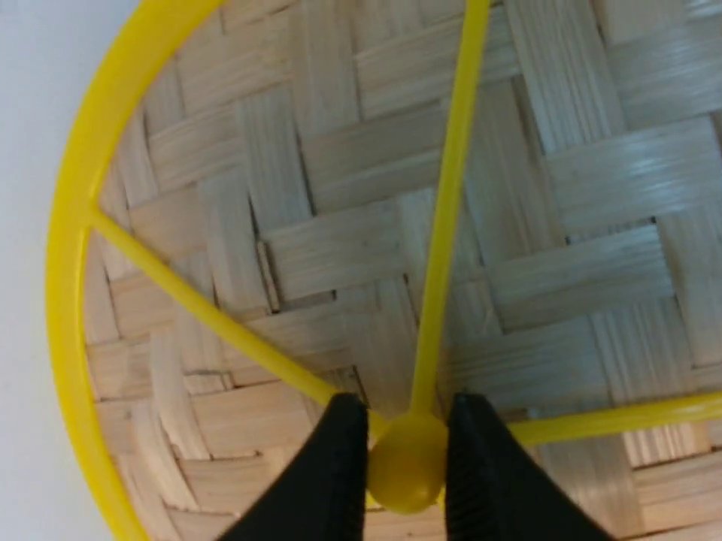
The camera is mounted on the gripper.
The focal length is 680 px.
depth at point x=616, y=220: 11 cm
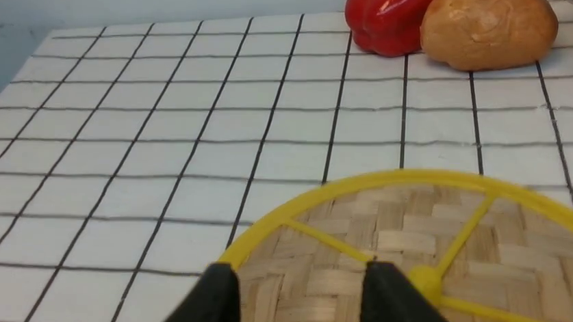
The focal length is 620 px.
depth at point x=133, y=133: 47 cm
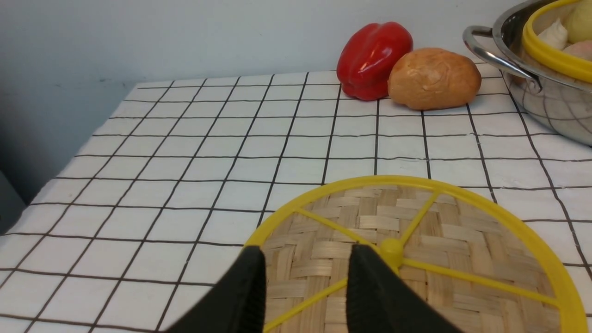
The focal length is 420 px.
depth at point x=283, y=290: 26 cm
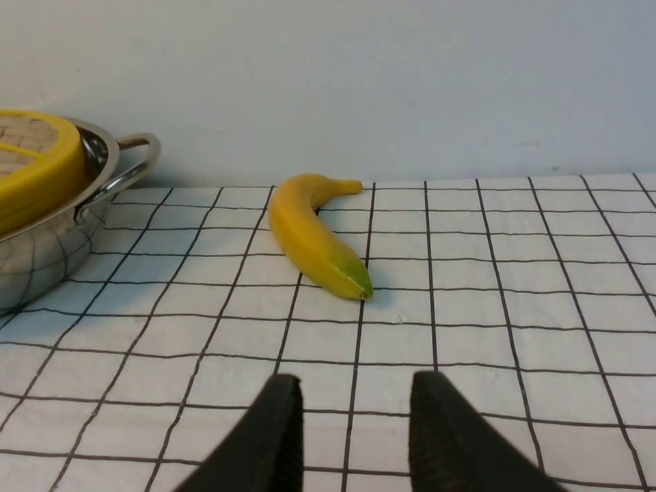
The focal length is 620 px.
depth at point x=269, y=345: 40 cm
